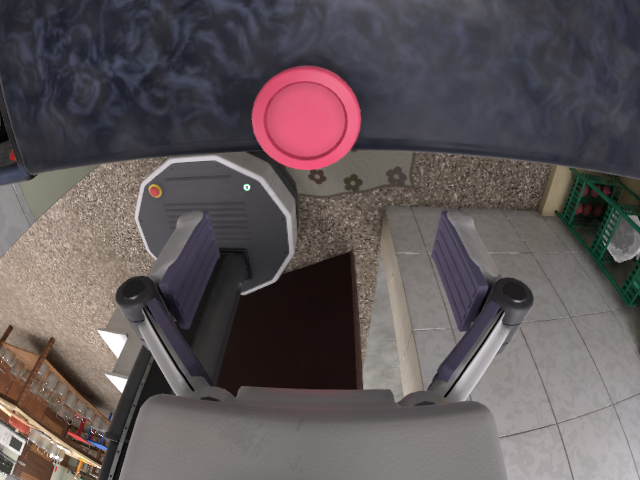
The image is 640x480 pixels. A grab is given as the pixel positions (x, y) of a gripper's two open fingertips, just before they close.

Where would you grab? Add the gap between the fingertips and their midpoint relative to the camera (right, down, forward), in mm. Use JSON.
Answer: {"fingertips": [[251, 95], [365, 125]], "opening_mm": 90, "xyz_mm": [-8, -98, 230]}

